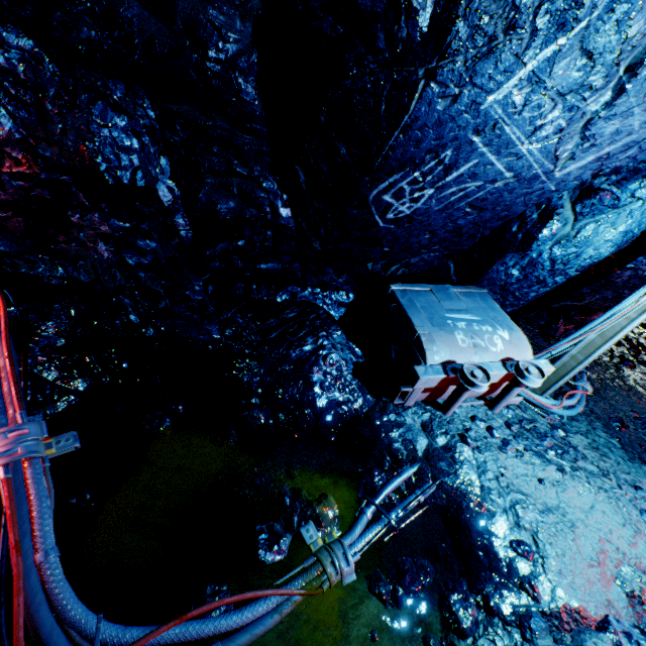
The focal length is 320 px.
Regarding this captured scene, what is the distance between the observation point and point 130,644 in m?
1.41

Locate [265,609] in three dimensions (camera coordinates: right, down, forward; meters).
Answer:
(-0.30, 1.53, 1.72)

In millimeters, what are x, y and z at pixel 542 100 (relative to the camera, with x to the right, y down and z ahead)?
(1532, -1553, 2254)

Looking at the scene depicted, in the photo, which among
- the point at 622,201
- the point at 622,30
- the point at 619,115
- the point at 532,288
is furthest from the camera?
the point at 532,288

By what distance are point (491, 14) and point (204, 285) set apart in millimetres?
2838

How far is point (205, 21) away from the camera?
2.42 m

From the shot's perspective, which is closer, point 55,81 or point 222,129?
point 55,81

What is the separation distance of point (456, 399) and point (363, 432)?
37.6 inches

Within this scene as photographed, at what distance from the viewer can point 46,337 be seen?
7.27ft

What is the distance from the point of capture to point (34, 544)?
1.54 m

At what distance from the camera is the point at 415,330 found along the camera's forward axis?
3.13 metres

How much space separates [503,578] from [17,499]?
2.94 meters

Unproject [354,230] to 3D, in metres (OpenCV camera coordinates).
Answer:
(0.35, -1.03, 3.59)

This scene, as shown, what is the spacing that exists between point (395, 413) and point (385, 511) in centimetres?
96

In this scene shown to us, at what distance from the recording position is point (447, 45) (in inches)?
76.2

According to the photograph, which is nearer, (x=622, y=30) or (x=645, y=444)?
(x=622, y=30)

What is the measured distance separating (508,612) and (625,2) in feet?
11.8

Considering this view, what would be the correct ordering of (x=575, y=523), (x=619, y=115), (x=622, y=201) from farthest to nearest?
(x=622, y=201), (x=575, y=523), (x=619, y=115)

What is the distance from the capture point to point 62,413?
7.38 ft

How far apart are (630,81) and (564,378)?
277 cm

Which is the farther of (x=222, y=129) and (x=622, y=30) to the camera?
(x=222, y=129)

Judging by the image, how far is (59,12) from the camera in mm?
2254

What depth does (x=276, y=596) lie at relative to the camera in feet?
5.82
